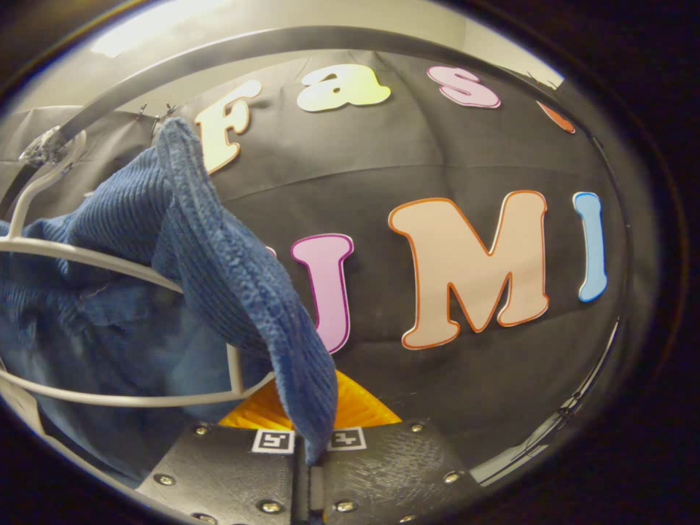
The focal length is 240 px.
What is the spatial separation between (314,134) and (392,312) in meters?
0.466

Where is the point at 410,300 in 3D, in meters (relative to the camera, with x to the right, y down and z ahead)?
(0.116, 0.078, 0.424)

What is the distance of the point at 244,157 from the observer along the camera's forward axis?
480 millimetres

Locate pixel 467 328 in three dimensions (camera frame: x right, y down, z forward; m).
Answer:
(0.241, 0.143, 0.407)

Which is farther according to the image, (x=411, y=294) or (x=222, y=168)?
(x=222, y=168)

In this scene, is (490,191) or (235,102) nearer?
(490,191)

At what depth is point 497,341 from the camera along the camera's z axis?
39.5cm

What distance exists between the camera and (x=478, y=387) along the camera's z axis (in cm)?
39.6

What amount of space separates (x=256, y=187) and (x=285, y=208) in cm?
9.9

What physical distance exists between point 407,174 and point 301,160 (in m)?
0.230

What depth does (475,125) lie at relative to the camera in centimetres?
39.7

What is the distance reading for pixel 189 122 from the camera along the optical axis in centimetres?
52.0

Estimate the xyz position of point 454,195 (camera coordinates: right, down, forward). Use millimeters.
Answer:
(205, -142, 399)

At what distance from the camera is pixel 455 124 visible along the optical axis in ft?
1.329

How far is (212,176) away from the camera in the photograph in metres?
0.500

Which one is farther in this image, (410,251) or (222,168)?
(222,168)

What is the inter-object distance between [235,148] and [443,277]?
0.589 metres

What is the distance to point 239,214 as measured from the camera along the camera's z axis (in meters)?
0.487

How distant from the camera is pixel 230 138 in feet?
1.586

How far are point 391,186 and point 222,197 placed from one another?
40.1 centimetres

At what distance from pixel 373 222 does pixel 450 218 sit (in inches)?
5.74
